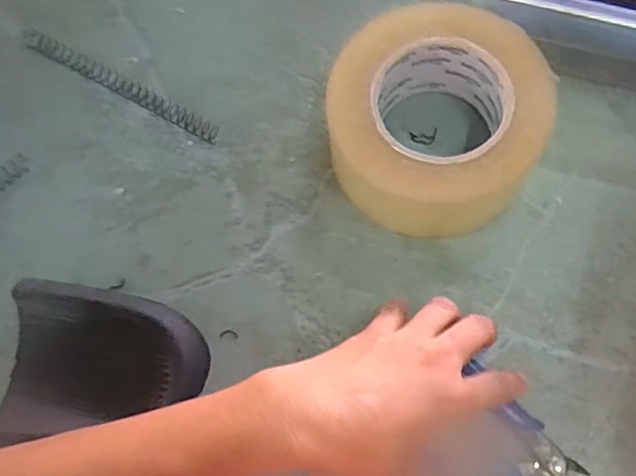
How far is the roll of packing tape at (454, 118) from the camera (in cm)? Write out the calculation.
Edges: (440, 3), (440, 237)
Real span ≈ 14.3 cm
Span in the image = 237 - 3 = 234 px
Focal length ≈ 610 px
Depth = focal length × real span / span in the image = 610 × 14.3 / 234 = 37.3 cm
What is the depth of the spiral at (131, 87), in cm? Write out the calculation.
Edges: (21, 33), (217, 137)
Real span ≈ 15.0 cm
Span in the image = √((217 - 21)² + (137 - 33)²) = 222 px
Depth = focal length × real span / span in the image = 610 × 15.0 / 222 = 41.2 cm
